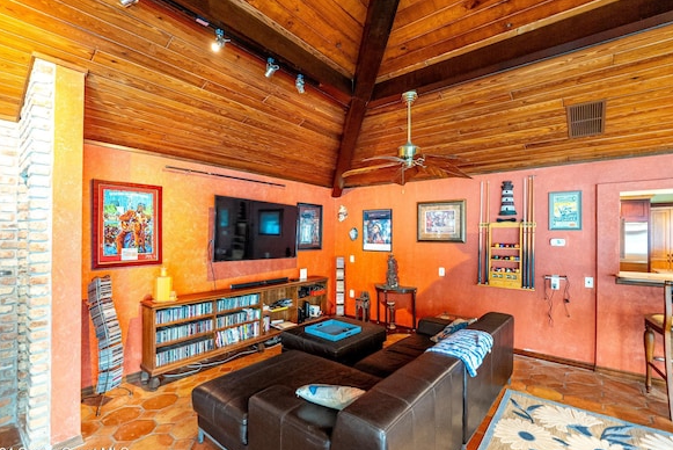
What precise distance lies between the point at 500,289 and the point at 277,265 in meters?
3.38

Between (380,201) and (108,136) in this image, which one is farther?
(380,201)

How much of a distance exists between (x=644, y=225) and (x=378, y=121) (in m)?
4.93

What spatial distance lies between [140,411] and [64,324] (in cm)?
115

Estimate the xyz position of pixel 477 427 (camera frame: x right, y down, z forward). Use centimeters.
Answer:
(114, 163, 246)

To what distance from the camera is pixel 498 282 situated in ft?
14.0

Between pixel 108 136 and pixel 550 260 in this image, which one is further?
pixel 550 260

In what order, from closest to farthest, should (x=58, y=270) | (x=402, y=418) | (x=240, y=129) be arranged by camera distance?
(x=402, y=418), (x=58, y=270), (x=240, y=129)

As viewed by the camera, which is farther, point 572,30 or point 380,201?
point 380,201

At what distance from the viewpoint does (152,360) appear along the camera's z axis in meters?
3.25

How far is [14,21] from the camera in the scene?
2.08 metres

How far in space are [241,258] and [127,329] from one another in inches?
58.0

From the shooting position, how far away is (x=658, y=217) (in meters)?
5.31

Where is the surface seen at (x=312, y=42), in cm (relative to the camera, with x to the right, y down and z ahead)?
(-24, -182, 311)

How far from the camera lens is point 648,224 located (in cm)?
516

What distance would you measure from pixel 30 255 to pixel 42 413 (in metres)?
1.13

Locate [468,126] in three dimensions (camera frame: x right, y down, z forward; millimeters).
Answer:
(1673, -1235, 3890)

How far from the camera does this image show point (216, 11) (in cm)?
238

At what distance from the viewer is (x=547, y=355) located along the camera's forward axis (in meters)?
3.97

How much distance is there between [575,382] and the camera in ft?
11.1

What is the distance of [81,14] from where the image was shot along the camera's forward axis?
2.20 meters

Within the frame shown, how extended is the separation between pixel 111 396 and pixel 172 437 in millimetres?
1108

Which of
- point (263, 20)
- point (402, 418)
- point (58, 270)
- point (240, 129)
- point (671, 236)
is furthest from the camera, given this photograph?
point (671, 236)
